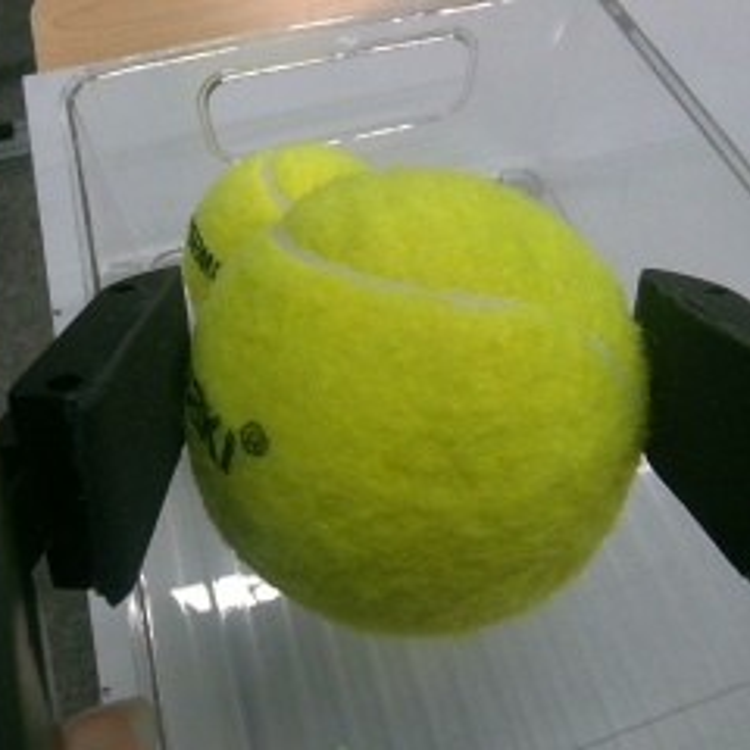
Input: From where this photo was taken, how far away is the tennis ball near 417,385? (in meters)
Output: 0.066 m
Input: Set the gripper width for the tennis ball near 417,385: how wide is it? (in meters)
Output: 0.053 m
